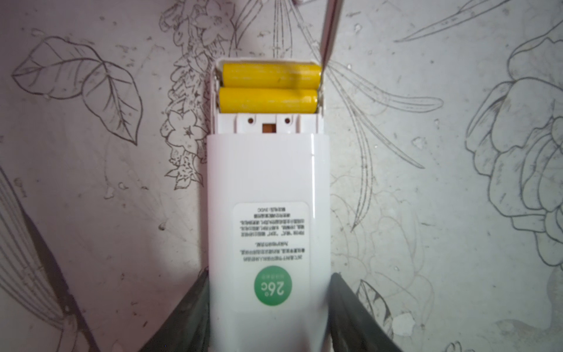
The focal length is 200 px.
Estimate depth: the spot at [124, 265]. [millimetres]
It's 97 mm away.
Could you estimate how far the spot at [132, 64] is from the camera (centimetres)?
Looks like 9.8 cm.
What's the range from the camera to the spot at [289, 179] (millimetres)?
It's 82 mm away.
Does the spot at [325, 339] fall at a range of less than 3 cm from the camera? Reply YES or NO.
NO
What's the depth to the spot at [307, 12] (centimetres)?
Approximately 10.2 cm.
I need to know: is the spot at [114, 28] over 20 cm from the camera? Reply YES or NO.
NO
